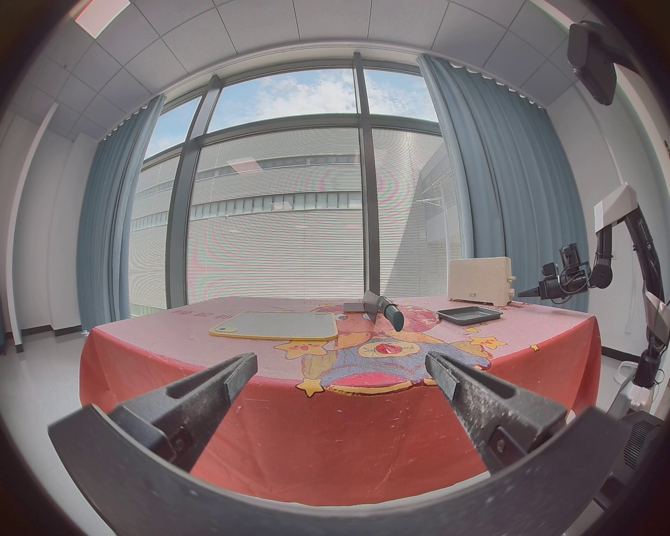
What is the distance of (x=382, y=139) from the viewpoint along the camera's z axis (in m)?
1.173

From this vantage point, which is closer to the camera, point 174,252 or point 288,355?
point 288,355

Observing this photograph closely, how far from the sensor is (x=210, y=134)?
1.153m

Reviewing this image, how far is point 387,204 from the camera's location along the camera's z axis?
45.89 inches

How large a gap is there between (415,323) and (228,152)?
5.566 feet

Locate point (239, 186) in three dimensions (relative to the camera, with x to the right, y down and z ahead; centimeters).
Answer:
(-70.2, -59.8, 119.6)

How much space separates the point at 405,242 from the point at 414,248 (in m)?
0.078

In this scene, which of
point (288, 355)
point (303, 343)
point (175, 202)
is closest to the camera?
point (288, 355)

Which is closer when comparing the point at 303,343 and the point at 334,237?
the point at 303,343

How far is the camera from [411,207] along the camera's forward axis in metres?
1.160

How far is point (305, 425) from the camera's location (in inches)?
4.78

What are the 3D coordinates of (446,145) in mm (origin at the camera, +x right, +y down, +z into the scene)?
(801, -866, 1024)

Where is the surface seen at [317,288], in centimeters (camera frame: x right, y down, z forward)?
(-10.9, 13.9, 115.7)

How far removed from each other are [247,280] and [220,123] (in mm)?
1477

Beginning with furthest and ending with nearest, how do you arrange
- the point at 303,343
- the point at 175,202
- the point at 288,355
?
1. the point at 175,202
2. the point at 303,343
3. the point at 288,355

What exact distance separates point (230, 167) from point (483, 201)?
70.38 inches

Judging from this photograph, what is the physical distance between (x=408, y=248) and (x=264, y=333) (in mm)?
1124

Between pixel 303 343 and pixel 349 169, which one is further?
pixel 349 169

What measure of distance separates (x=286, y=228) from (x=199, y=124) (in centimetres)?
136.2

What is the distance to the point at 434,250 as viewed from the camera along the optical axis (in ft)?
3.765

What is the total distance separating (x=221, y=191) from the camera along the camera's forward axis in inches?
47.29

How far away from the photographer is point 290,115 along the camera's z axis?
3.933 feet

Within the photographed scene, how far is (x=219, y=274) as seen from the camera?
1189 mm
